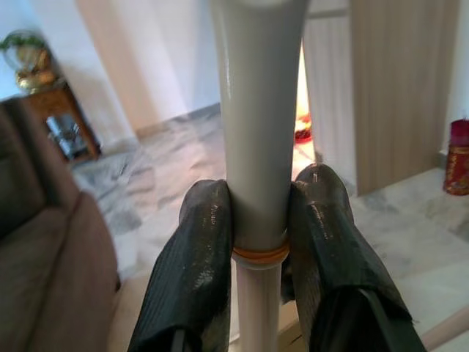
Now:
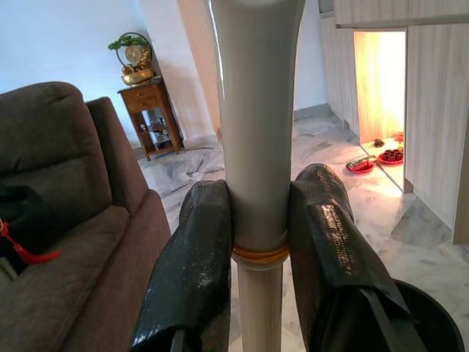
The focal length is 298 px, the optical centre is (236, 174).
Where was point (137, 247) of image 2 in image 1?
[81, 246]
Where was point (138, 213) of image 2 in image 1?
[75, 215]
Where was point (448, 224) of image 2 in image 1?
[352, 181]
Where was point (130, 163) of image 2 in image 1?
[58, 165]
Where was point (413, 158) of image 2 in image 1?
[319, 131]
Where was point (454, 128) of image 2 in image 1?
[345, 101]
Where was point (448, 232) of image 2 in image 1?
[352, 188]
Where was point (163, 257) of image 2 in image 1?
on the gripper
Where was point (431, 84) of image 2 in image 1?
[324, 67]
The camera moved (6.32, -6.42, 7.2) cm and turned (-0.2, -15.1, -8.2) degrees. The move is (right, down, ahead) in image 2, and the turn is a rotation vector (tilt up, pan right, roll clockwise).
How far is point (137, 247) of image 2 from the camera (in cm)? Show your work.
Match in image 1: (81, 246)
Lens distortion: small
Corrected for the turn = (81, 246) rotated by (0.2, 15.1, 8.2) degrees = (163, 223)
Disparity in x = 163 − 137 = 26 px
Pixels from centre = 163 − 236 = -73 px
Depth = (focal length × move right − pixels from centre × move ahead) ÷ disparity = (298 × 6.32 − (-73) × 7.2) ÷ 26 = (1883.36 − (-525.6)) ÷ 26 = 2408.96 ÷ 26 = 92.7 cm
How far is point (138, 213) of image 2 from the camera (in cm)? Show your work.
Match in image 1: (75, 215)
Lens distortion: small
Corrected for the turn = (75, 215) rotated by (0.2, 15.1, 8.2) degrees = (162, 194)
Disparity in x = 162 − 138 = 24 px
Pixels from centre = 162 − 236 = -74 px
Depth = (focal length × move right − pixels from centre × move ahead) ÷ disparity = (298 × 6.32 − (-74) × 7.2) ÷ 24 = (1883.36 − (-532.8)) ÷ 24 = 2416.16 ÷ 24 = 100.7 cm
